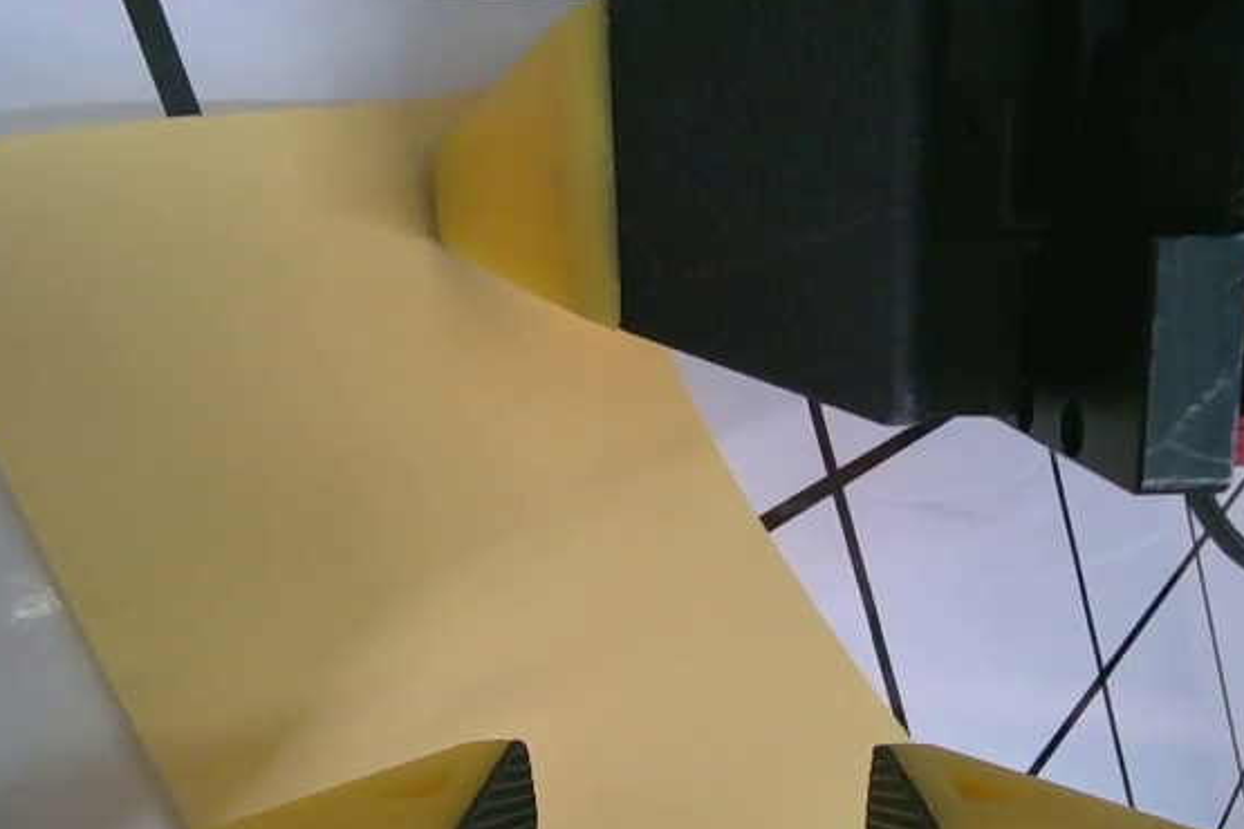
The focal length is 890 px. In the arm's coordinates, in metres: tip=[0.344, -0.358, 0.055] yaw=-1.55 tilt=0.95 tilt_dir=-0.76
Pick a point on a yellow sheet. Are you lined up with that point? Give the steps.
Yellow sheet: pixel (370, 511)
Where the gripper would land if lowered vertically: (479, 737)
Gap right in the image ≈ -0.018 m
Gap up in the image ≈ 0.030 m
Image right, in the arm's axes = (cos(yaw), sin(yaw)) = (cos(-1.55), sin(-1.55)) = (0.021, -1.000)
Image up, in the arm's axes = (-sin(yaw), cos(yaw)) = (1.000, 0.021)
Move = gap right × image right + gap up × image up = -0.018 × (0.021, -1.000) + 0.030 × (1.000, 0.021) = (0.030, 0.019) m
New position = tip + move = (0.344, -0.358) + (0.030, 0.019) = (0.374, -0.339) m
Distance to move = √(0.030² + 0.019²) = 0.036 m
Lined up (within 0.02 m)? 0.036 ≥ 0.02, so no
